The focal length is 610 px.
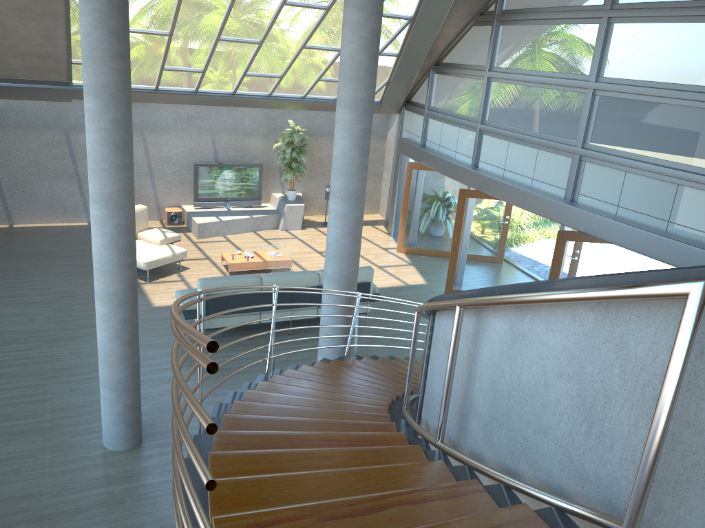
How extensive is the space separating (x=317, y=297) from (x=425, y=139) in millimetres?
5540

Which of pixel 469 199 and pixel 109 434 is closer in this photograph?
pixel 109 434

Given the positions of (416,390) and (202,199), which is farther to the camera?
(202,199)

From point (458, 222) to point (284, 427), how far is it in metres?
7.73

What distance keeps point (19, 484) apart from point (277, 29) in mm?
7801

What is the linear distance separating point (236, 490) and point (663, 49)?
730 cm

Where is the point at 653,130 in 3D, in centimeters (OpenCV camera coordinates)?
(367, -163, 746)

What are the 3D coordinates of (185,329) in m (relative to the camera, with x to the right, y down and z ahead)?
(-0.34, 0.13, 1.24)

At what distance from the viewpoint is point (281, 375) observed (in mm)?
4853

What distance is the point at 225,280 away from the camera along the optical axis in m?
8.36

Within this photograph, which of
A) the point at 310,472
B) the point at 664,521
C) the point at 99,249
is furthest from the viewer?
the point at 99,249

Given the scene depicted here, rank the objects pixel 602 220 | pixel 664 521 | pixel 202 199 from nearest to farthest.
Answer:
pixel 664 521, pixel 602 220, pixel 202 199

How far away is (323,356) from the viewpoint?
6913 mm

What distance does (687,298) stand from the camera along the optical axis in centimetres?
151

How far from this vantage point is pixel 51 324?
8.64 meters

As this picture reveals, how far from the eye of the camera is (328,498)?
2.28m

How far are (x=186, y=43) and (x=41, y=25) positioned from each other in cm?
219

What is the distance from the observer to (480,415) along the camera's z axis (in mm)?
2711

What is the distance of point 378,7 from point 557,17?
4.13m

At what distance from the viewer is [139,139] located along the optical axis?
13277 mm

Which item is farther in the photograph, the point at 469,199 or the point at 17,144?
the point at 17,144

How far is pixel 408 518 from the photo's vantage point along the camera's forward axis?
2.05 m

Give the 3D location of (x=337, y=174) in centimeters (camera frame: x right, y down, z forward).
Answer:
(-16, -91, 625)
